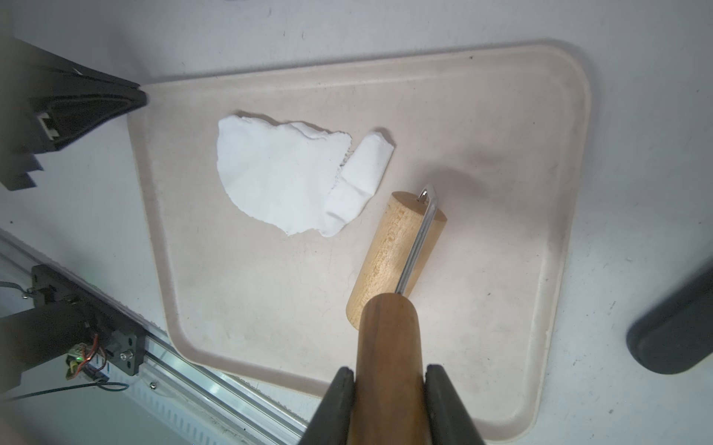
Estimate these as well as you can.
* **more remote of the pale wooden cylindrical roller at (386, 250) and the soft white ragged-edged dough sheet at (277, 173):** The soft white ragged-edged dough sheet
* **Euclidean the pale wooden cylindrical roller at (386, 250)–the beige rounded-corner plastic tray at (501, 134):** 4.3 inches
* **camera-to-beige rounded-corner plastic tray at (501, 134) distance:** 6.7 inches
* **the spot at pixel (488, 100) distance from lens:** 6.6 inches
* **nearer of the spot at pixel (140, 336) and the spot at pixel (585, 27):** The spot at pixel (585, 27)
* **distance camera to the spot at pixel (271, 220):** 9.2 inches
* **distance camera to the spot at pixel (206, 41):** 8.6 inches
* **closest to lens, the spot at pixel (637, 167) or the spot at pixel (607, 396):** The spot at pixel (637, 167)
